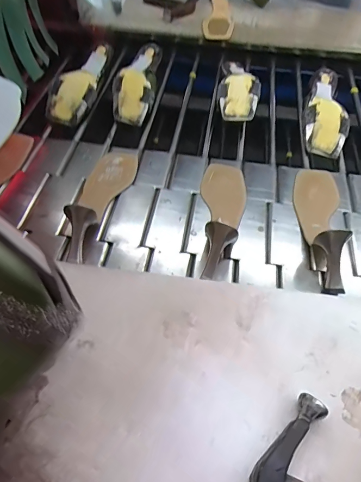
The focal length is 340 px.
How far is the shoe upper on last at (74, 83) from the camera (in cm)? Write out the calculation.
Edge pixels: (102, 44), (61, 124)
True size ≈ 18.6 cm
Size in the image = √((102 − 61)² + (124 − 44)²) = 90 px
Distance from the camera = focal length × true size ÷ size in the image = 340 × 18.6 ÷ 90 = 70.3 cm
